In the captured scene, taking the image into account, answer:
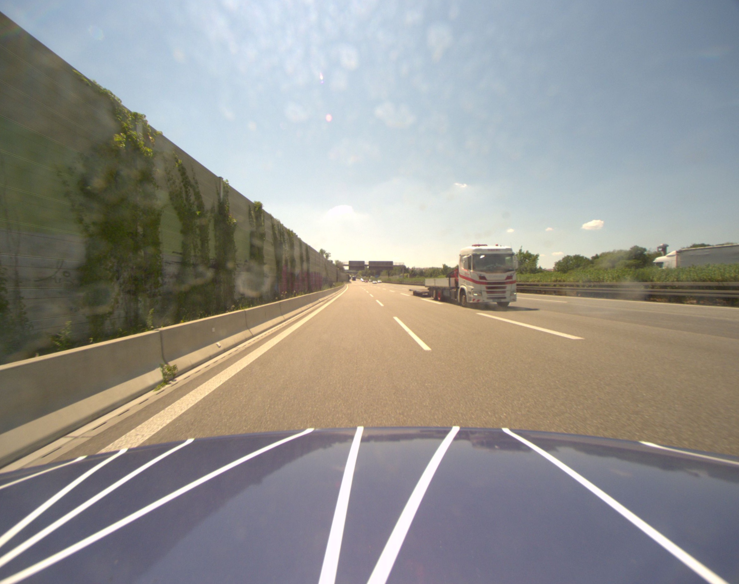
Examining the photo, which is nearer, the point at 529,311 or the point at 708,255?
the point at 529,311

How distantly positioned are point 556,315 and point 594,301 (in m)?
9.55

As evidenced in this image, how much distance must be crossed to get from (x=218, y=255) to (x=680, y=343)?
13.9 metres

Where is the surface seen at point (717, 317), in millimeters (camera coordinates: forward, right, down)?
(11630, 13667, 977)

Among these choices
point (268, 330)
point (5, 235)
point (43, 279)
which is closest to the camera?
point (5, 235)

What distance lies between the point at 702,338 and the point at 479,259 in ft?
33.9

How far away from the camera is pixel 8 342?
12.9 feet

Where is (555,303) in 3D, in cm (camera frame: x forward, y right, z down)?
(1910, 1221, 74)

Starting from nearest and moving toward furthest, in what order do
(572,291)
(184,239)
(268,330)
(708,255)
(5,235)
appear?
(5,235), (184,239), (268,330), (572,291), (708,255)

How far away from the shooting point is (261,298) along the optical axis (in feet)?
47.8

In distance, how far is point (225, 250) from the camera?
34.1ft

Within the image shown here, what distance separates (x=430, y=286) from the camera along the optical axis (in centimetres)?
2348

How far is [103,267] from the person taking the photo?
540 cm

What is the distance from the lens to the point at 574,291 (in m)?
23.3

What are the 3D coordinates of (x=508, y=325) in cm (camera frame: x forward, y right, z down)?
(1053, 502, 122)

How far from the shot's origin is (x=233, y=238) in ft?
37.5

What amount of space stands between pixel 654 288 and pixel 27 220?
1025 inches

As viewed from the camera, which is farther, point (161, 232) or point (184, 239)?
point (184, 239)

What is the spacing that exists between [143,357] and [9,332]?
1.90m

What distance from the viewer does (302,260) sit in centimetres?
2550

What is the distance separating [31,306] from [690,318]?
748 inches

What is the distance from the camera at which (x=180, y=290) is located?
25.5 feet

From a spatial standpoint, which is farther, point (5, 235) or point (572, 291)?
point (572, 291)
